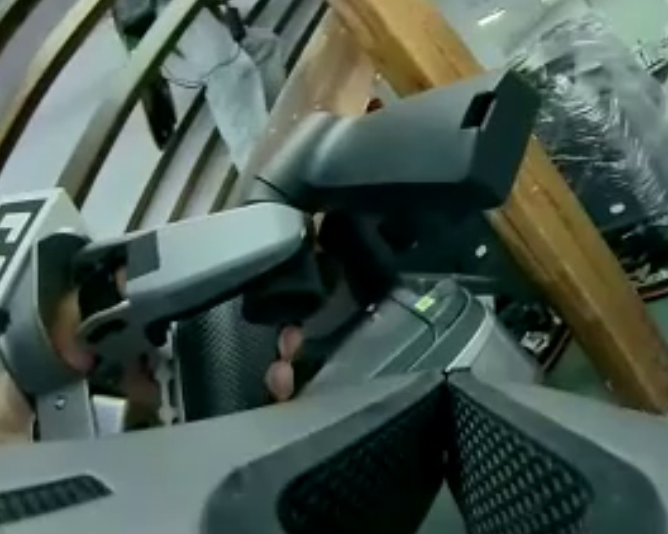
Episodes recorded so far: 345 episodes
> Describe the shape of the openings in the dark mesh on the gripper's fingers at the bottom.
The mesh openings are small and roughly diamond-shaped.
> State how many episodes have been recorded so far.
345 episodes
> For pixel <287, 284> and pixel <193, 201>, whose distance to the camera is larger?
Pixel <193, 201>
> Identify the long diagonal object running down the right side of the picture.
It is a brown wooden beam.
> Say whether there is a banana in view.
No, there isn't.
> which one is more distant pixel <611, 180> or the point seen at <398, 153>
Pixel <611, 180>
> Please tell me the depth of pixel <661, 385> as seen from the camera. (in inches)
~29.5 in
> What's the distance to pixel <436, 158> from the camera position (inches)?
~4.3 in
